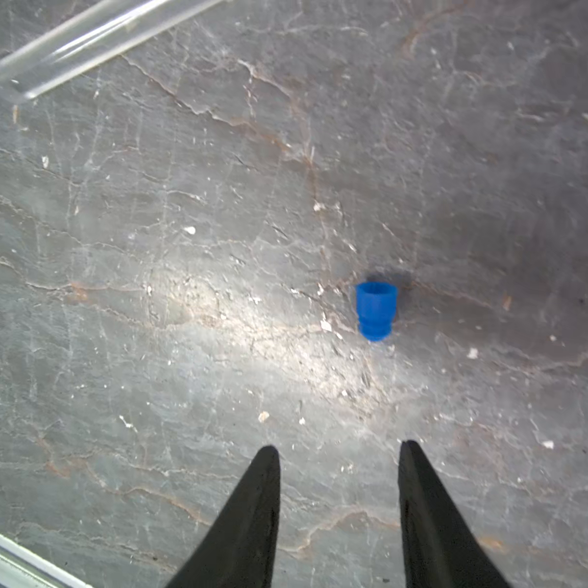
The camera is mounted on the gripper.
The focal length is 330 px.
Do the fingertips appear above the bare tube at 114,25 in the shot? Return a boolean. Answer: False.
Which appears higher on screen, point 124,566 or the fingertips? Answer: In the image, the fingertips appear higher than point 124,566.
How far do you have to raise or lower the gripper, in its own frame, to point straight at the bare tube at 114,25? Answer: In the gripper's frame, the vertical correction needed to align with the bare tube at 114,25 is 11.6 centimeters up.
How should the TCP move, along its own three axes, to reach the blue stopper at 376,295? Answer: Shift 1.5 centimeters right, 2.7 centimeters up and 5.1 centimeters forward.
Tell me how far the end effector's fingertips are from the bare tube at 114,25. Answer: 17.5 centimeters from the fingertips.
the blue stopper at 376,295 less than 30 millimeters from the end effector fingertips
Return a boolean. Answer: false
